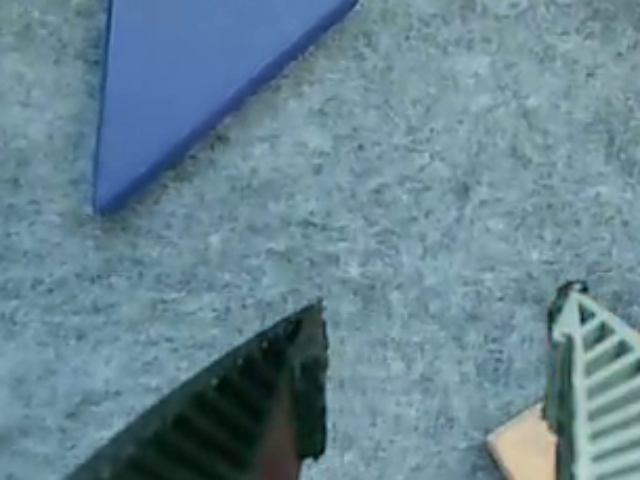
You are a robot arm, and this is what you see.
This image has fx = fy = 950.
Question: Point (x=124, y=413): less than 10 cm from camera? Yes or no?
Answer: no

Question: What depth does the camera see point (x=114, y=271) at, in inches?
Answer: 7.2 in.

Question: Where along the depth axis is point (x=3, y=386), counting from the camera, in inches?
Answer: Point (x=3, y=386) sits about 7.1 in away.

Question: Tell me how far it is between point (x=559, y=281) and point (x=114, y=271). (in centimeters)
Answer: That's roughly 8.6 cm.

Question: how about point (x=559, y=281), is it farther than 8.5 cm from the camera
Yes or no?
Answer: yes

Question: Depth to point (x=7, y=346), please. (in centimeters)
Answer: Its depth is about 18.1 cm.

